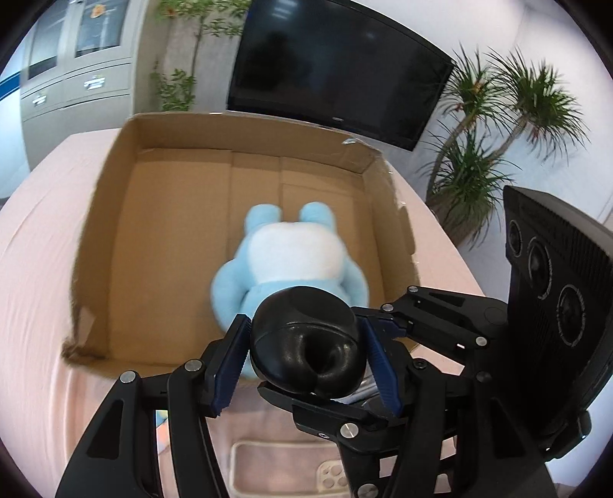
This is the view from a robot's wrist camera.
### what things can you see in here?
there's a light blue and white plush toy, a cardboard box, a table with a pale pinkish cover, a big black tv, some green plants, a grey cabinet and a black gripper.

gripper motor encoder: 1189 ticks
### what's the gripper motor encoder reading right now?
it's reading 1189 ticks.

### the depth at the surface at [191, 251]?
10.7 in.

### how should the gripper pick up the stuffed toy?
close gently around its soft body and lift it slowly, since it'll squish under the grip.

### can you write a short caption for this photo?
a black robot gripper reaches toward a soft toy by an open cardboard box on a table.

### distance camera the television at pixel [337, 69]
30.9 in.

